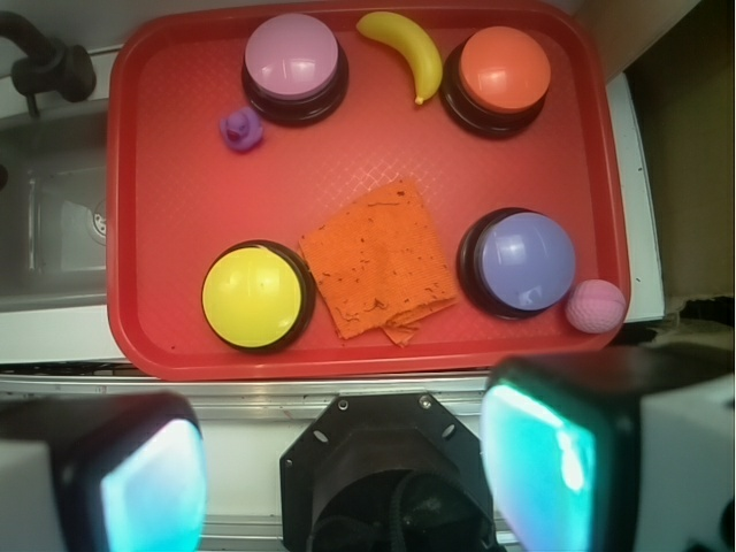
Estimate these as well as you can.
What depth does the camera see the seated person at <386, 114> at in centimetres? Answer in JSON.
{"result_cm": null}

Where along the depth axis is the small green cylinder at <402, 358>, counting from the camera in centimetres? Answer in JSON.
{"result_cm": null}

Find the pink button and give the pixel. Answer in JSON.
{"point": [296, 63]}

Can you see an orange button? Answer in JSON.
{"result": true}

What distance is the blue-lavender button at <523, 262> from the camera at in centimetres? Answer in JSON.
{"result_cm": 26.4}

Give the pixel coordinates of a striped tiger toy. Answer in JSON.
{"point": null}

